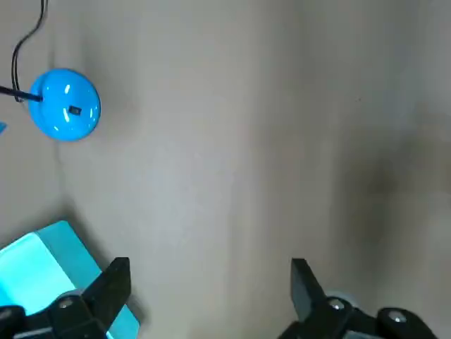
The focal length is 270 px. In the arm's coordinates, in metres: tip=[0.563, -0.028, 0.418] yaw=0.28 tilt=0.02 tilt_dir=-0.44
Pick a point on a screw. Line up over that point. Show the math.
Screw: at (395, 316)
Where the gripper would land: (222, 168)
Error right in the picture ≈ 0.064 m
Error up in the picture ≈ 0.013 m, after correcting for the viewing angle (in raw pixels, the point is below the landing spot)
Picture right, in the arm's axes = (cos(yaw), sin(yaw)) = (cos(0.28), sin(0.28)) = (0.961, 0.276)
Picture up, in the arm's axes = (-sin(yaw), cos(yaw)) = (-0.276, 0.961)
Move = error right × picture right + error up × picture up = 0.064 × (0.961, 0.276) + 0.013 × (-0.276, 0.961) = (0.058, 0.030) m
Target = tip + move = (0.563, -0.028) + (0.058, 0.030) = (0.621, 0.002) m
Distance to move = √(0.058² + 0.030²) = 0.065 m
Lined up already (within 0.02 m)? 0.065 ≥ 0.02, so no
